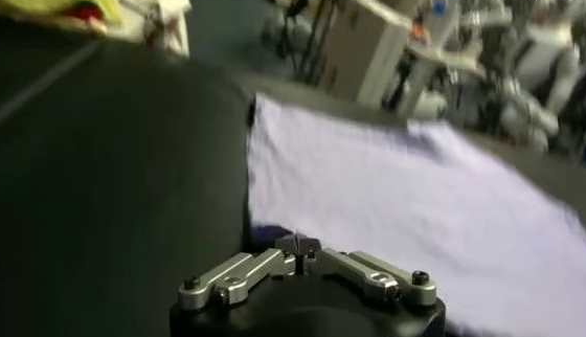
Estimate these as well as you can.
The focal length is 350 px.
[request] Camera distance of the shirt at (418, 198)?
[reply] 48.3 cm
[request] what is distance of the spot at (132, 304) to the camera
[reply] 24.8 cm
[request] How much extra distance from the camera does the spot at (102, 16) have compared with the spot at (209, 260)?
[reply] 30.7 cm
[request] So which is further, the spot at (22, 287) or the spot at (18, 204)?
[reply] the spot at (18, 204)
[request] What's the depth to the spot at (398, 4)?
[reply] 243.5 cm
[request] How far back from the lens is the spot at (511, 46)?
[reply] 203.5 cm
